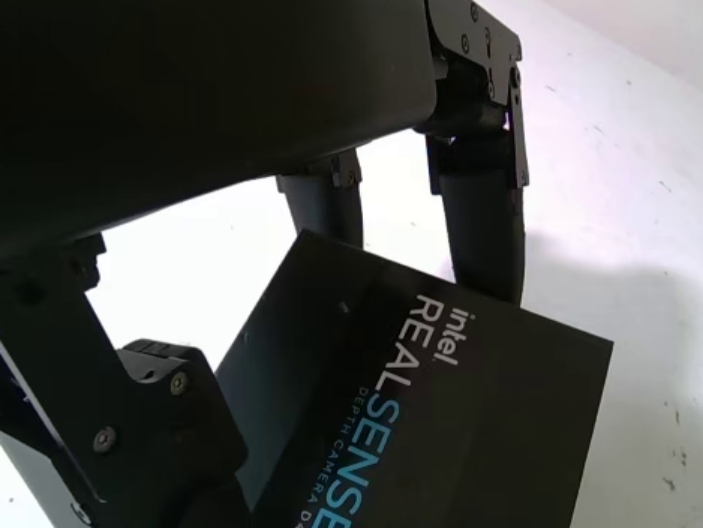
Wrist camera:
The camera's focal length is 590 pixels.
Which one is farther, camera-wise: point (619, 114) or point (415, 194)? Point (619, 114).
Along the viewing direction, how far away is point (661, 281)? 0.33 m.
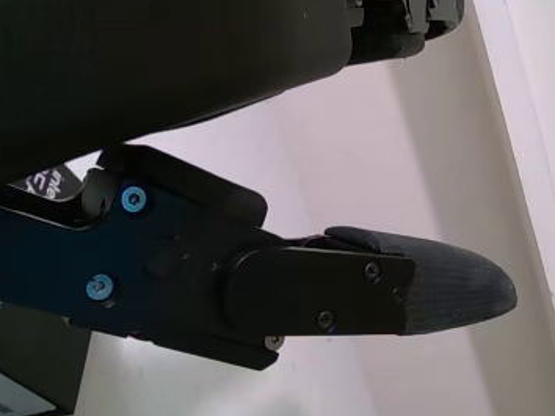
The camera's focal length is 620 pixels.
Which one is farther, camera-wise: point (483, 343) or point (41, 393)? Point (483, 343).
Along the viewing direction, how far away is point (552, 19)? 0.47 m.
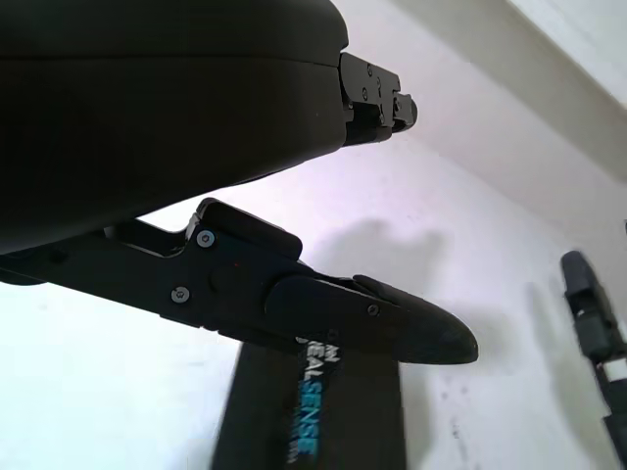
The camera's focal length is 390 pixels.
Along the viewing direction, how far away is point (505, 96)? 0.50 m.
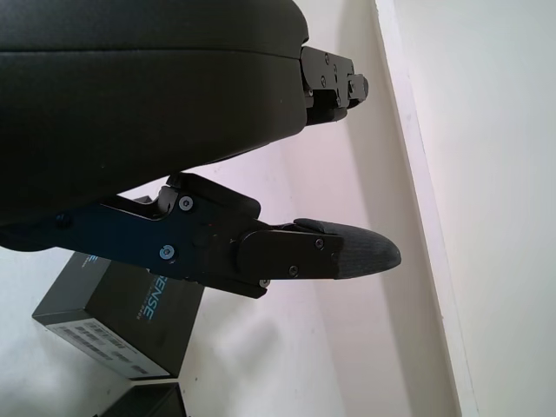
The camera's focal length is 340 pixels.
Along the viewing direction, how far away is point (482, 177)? 0.48 m.
